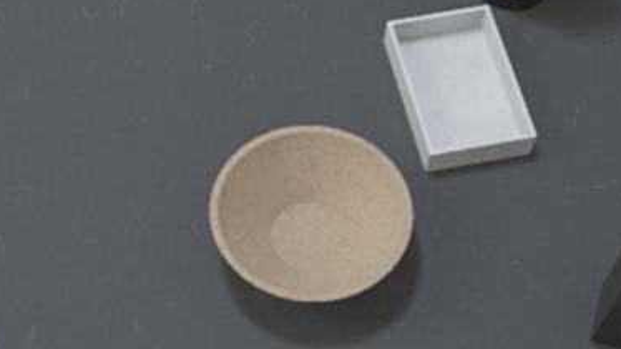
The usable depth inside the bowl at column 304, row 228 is 3.0 centimetres.
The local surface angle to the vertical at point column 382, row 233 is 46 degrees.
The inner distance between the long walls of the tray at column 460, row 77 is 6.1 centimetres.
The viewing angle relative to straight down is 32 degrees.
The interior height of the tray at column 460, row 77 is 1.7 centimetres.
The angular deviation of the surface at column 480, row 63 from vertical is 90 degrees.
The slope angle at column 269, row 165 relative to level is 45 degrees.
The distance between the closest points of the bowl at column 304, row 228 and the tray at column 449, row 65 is 3.4 centimetres.
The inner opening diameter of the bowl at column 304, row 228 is 10.6 centimetres.
